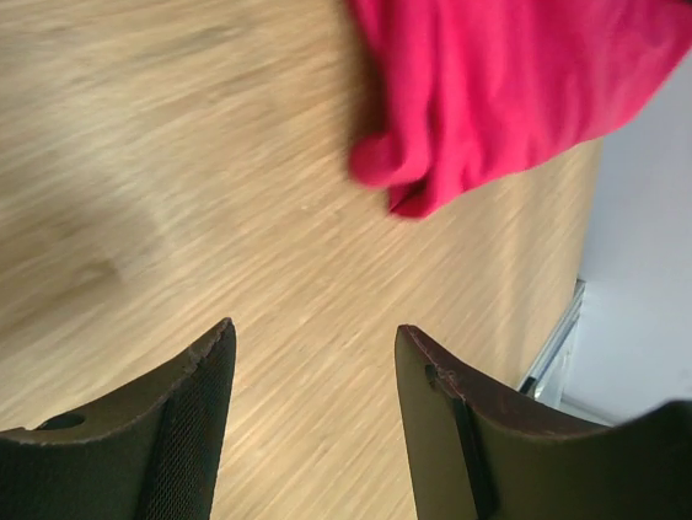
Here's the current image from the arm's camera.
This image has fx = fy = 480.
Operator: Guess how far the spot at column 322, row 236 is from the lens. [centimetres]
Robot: 22.6 cm
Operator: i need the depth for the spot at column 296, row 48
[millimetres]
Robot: 182 mm
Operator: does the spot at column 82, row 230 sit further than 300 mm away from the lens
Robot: No
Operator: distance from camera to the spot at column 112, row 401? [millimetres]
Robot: 83 mm
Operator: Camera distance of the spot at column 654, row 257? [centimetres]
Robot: 68.0 cm
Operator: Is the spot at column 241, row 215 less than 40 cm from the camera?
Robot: Yes
